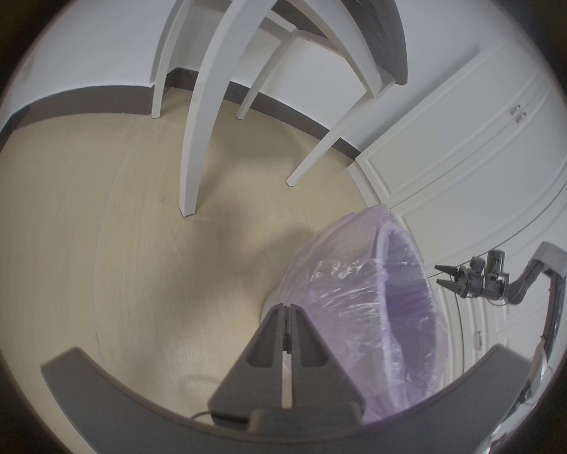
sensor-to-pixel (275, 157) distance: 0.538 metres.
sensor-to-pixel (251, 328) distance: 0.247 metres.
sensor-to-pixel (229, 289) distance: 0.260 metres.
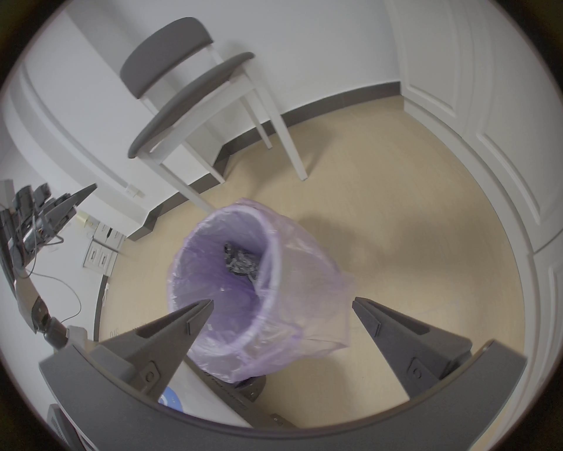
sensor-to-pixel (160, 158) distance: 0.310 metres.
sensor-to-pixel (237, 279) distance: 0.328 metres.
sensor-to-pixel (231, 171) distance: 0.844 metres.
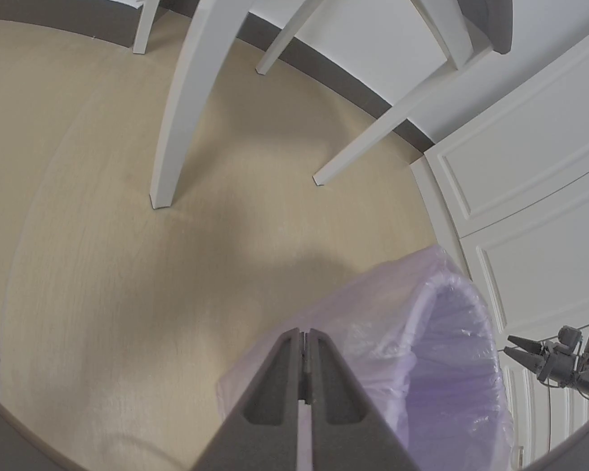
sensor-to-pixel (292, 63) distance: 0.672 metres.
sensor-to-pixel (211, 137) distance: 0.387 metres.
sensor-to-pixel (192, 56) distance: 0.120 metres.
